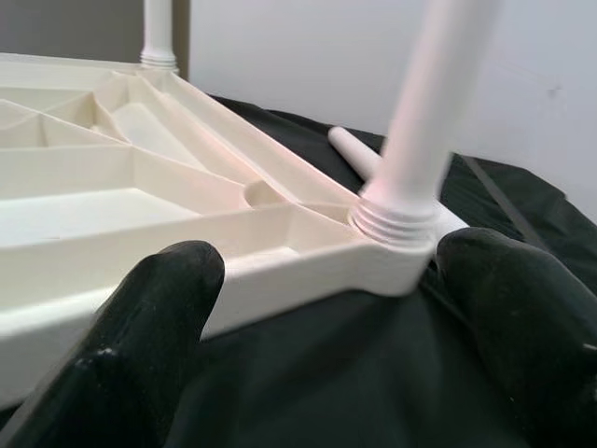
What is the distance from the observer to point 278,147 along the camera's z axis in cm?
29.1

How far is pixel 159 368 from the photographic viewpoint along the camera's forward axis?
6.5 centimetres

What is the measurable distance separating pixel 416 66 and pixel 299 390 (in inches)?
6.14

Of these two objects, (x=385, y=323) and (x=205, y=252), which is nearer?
(x=205, y=252)

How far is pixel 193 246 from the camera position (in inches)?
3.65

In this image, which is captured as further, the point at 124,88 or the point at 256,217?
the point at 124,88

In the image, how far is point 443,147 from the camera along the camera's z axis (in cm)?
18.7

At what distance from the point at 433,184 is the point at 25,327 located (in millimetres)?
183

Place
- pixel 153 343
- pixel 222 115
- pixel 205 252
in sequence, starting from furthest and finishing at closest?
pixel 222 115 → pixel 205 252 → pixel 153 343

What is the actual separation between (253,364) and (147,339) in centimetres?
11.0

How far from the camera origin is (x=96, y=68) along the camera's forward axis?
417 millimetres

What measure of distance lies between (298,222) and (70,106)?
23.8 cm

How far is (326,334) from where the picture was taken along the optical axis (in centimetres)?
18.8

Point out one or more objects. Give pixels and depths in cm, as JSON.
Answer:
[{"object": "screwed-in leg", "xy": [424, 103], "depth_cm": 17.6}]

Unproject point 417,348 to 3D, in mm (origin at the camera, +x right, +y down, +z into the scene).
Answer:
(62, 66, 194)

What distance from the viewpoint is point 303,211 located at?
0.741ft

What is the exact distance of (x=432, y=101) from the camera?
0.174m

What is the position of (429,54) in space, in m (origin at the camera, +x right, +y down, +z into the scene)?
(0.060, -0.076, 0.170)
